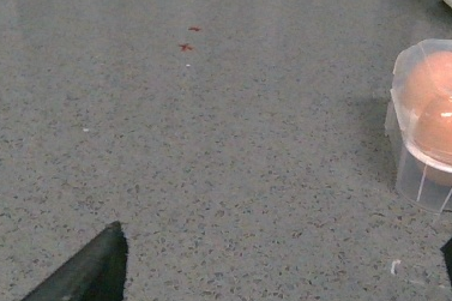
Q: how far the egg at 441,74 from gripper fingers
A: About 21.3 cm.
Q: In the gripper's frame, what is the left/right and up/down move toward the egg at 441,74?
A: Right 10.7 cm, down 3.7 cm.
